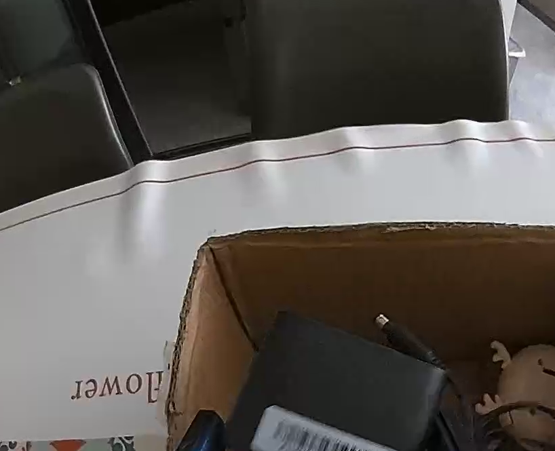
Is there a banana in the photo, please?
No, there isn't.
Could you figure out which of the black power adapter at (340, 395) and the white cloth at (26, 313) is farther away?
white cloth
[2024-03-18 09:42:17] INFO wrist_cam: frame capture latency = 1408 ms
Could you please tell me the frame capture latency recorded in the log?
The recorded frame capture latency is 1408 ms.
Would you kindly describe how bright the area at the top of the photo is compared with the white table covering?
The area at the top is mostly much darker than the white table covering.
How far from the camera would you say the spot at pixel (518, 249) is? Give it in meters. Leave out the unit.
0.166
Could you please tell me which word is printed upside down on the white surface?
The visible printed word reads "flower".
